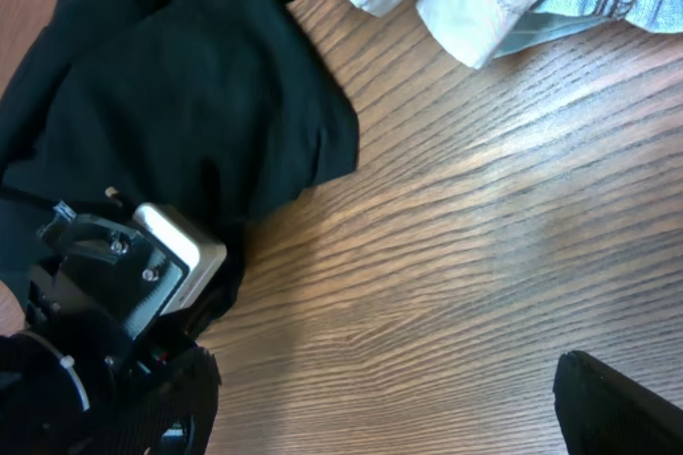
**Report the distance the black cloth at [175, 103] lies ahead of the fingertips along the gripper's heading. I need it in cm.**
18.0

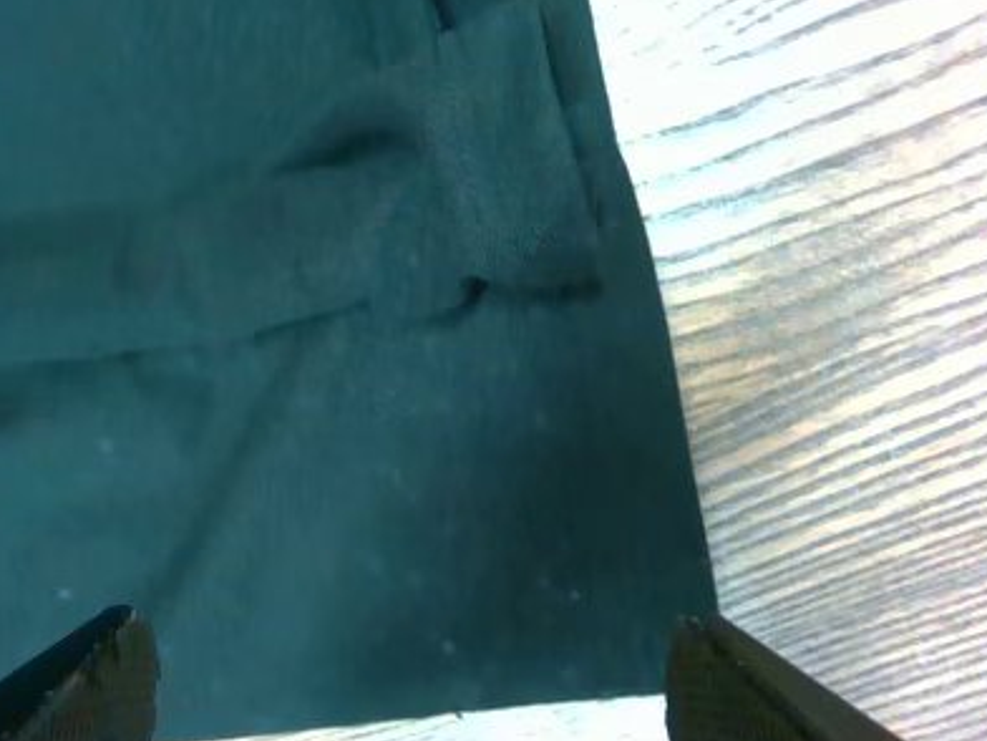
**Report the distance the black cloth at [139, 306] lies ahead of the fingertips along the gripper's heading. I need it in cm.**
11.2

